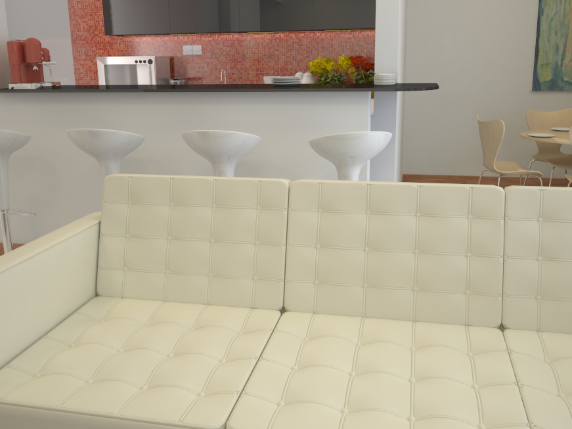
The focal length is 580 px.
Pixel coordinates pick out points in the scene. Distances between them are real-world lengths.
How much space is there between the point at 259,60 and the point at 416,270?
501cm

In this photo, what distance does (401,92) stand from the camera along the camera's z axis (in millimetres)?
5108

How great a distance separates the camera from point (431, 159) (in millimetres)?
6513

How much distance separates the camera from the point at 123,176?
2.37m

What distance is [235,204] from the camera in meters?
2.26

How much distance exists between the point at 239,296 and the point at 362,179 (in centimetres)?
158

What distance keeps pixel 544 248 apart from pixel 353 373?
812 mm

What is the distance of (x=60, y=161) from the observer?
4016 mm

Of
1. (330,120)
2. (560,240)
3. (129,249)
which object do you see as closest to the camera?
(560,240)

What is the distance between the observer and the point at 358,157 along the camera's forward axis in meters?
3.07

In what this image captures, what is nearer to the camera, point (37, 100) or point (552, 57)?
point (37, 100)

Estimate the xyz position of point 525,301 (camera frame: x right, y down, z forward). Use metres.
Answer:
(0.83, 0.30, 2.04)

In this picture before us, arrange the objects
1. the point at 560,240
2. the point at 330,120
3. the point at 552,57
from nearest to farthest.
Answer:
the point at 560,240, the point at 330,120, the point at 552,57

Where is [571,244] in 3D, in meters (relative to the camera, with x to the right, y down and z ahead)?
(0.98, 0.10, 2.00)

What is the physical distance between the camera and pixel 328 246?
219 centimetres

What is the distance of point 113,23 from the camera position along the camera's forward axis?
6548 mm

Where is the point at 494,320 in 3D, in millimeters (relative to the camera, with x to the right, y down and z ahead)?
(729, 372, 2052)

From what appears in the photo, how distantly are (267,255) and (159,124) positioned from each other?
1.88m

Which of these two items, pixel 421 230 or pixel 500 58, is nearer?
pixel 421 230

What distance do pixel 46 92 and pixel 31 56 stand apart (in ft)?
0.92

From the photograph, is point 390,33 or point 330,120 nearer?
point 330,120

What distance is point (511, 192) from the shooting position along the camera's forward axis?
2.05 m

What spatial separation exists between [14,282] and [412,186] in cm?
140
